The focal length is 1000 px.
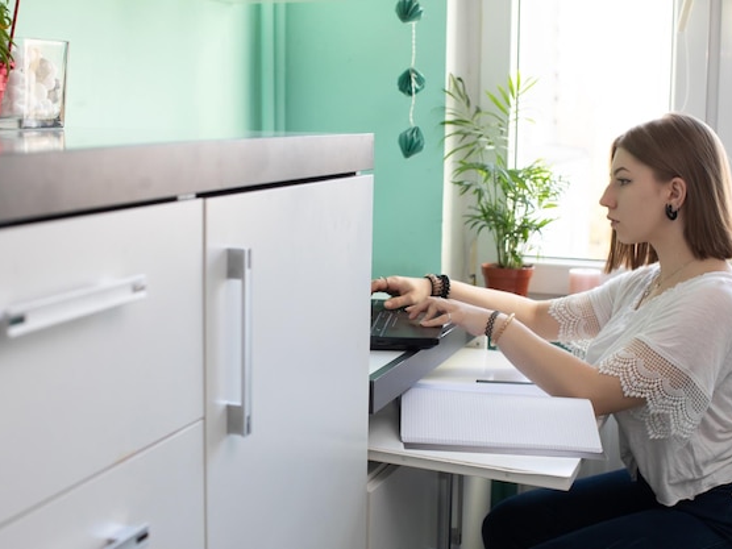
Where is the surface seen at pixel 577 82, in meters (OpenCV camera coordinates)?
(0.51, -0.46, 2.41)

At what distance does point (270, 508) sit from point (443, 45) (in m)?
1.35

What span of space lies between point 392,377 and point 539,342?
34 centimetres

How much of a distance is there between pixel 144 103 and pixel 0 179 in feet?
3.95

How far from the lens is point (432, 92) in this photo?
2.30m

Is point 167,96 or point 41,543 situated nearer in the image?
point 41,543

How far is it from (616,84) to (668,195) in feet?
2.03

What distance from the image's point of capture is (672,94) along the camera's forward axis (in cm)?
233

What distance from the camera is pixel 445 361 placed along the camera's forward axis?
81.1 inches

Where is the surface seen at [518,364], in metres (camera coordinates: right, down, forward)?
(0.28, 0.16, 1.84)

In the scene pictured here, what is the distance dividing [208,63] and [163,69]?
0.54 ft

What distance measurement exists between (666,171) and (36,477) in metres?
1.37

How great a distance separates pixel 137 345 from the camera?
3.04ft

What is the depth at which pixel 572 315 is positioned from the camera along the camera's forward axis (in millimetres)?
2119

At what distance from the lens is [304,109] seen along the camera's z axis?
7.84ft

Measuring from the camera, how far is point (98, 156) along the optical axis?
0.85m

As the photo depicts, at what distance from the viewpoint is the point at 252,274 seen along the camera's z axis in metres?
1.12

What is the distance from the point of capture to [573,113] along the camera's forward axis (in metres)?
2.43

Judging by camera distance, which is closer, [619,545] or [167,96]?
[619,545]

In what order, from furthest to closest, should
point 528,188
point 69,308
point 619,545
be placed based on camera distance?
point 528,188 > point 619,545 > point 69,308

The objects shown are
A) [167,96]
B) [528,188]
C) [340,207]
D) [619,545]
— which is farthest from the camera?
[528,188]

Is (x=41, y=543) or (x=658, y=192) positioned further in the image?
(x=658, y=192)

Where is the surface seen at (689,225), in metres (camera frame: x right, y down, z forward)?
(0.60, -0.09, 1.84)
